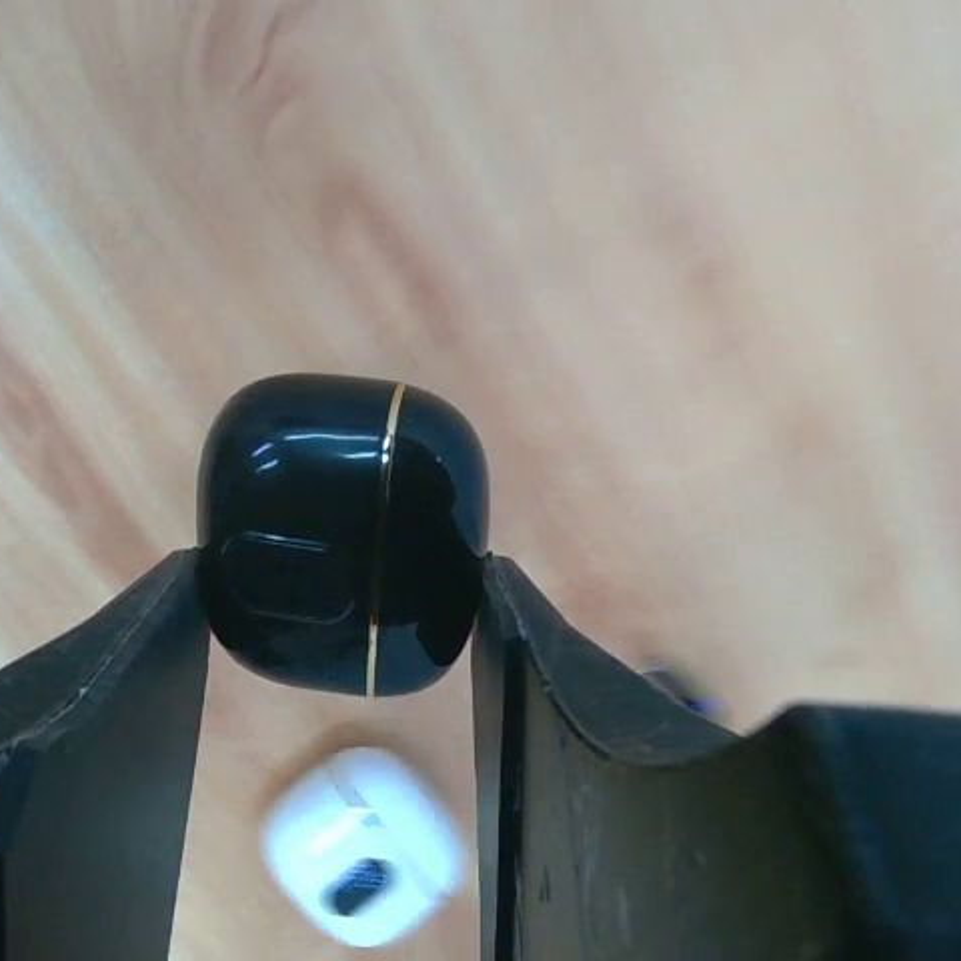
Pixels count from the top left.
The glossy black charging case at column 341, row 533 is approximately 0.042 m in width.
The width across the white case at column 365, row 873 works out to 0.045 m.
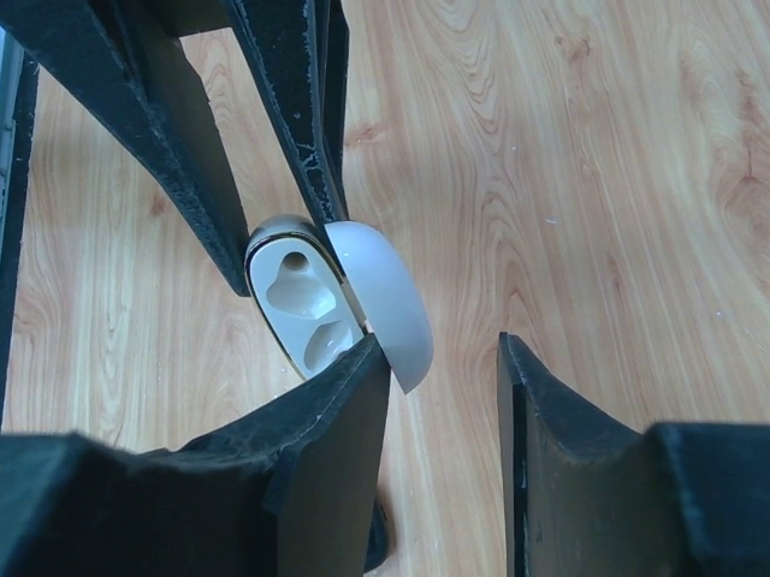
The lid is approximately 0.014 m in width.
